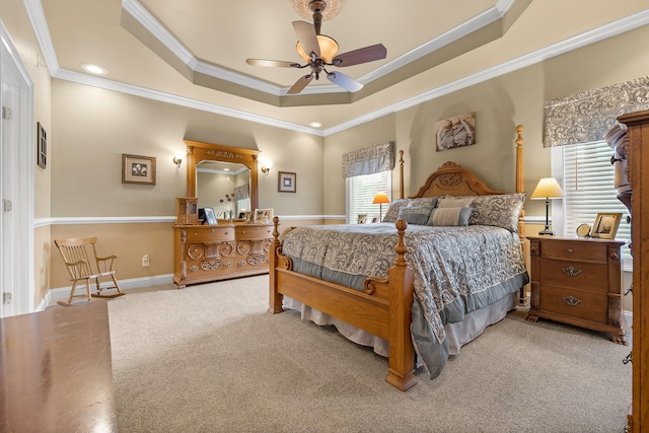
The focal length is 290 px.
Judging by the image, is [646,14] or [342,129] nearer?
[646,14]

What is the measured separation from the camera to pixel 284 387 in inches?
68.1

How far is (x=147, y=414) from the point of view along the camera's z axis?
151cm

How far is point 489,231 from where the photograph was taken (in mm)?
2664

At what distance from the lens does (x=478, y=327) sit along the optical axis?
2367 millimetres

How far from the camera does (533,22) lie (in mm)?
2697

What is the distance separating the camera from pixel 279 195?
553cm

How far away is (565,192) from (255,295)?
3.62 metres

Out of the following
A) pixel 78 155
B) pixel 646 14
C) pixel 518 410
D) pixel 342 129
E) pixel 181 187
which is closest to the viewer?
pixel 518 410

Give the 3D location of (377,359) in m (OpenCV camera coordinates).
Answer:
(0.37, 1.00, 2.05)

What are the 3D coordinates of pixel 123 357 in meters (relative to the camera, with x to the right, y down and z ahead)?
(-1.44, 1.01, 2.09)

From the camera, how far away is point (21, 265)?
7.96ft

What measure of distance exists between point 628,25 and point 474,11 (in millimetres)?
1320

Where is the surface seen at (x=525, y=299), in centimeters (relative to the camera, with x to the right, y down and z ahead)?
(219, 91, 319)

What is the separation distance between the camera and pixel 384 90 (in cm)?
416

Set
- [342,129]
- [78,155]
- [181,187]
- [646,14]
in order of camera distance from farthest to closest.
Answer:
[342,129] > [181,187] > [78,155] > [646,14]

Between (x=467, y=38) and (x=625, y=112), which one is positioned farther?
(x=467, y=38)

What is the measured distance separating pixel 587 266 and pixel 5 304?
464 centimetres

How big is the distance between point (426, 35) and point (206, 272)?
4.11 meters

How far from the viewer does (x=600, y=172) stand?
9.23 ft

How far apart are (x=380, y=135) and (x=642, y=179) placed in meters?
4.24

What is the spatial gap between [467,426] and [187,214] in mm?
3970

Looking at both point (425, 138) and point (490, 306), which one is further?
point (425, 138)
